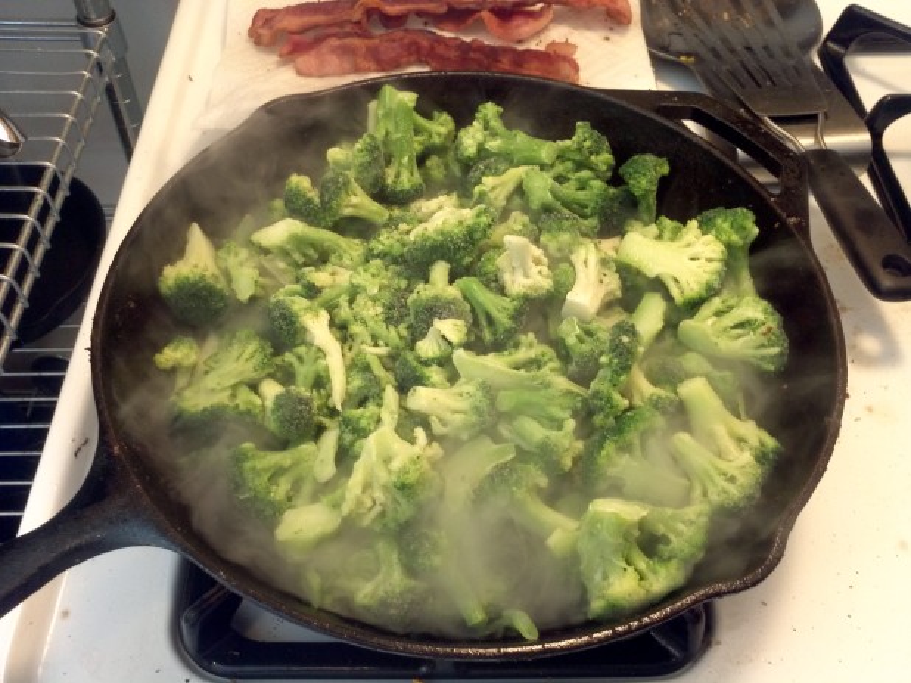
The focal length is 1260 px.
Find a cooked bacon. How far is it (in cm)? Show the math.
Position in the image: (428, 55)
Edges: (286, 52), (575, 61)
Size in pixels = √((575 - 286)² + (61 - 52)²) = 289 px
Actual size ≈ 15.7 cm
Depth = focal length · actual size / size in pixels = 1260 · 15.7 / 289 = 68.4 cm
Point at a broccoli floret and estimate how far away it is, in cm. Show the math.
Position in the image: (391, 474)
Edges: (378, 528), (394, 388)
Size in pixels = √((394 - 378)² + (528 - 388)²) = 141 px
Actual size ≈ 5.3 cm
Depth = focal length · actual size / size in pixels = 1260 · 5.3 / 141 = 47.4 cm
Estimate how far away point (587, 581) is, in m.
0.46
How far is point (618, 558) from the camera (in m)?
0.46
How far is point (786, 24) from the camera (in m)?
0.71
